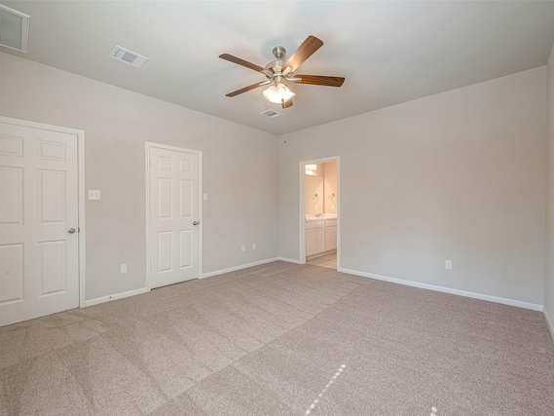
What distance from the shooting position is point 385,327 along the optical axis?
258cm

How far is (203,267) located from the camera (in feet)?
13.7

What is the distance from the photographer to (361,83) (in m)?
3.23

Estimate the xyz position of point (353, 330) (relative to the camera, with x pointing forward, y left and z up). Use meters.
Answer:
(2.51, -0.76, -1.22)

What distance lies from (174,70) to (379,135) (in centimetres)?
321

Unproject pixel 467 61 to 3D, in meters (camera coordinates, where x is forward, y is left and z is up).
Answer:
(2.81, -2.07, 1.59)

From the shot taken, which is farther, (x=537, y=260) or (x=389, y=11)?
(x=537, y=260)

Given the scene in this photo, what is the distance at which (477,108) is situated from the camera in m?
3.36

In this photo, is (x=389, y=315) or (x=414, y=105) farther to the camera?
(x=414, y=105)

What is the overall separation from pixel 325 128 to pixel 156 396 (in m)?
4.60

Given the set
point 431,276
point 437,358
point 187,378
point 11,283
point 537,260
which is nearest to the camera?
point 187,378

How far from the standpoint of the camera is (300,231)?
17.4ft

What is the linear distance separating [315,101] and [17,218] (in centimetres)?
396

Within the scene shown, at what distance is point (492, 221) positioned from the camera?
329 centimetres

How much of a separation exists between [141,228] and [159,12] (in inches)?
102

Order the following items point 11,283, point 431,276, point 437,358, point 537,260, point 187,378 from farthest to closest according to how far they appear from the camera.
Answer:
point 431,276 > point 537,260 > point 11,283 > point 437,358 > point 187,378

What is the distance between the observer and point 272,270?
4723 mm

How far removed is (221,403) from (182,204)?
9.73 feet

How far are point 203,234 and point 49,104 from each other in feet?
8.51

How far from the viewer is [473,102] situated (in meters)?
3.39

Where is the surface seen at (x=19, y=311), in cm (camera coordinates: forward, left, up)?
(253, 276, -111)

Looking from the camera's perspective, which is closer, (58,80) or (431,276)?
(58,80)

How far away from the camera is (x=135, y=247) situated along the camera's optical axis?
3393mm
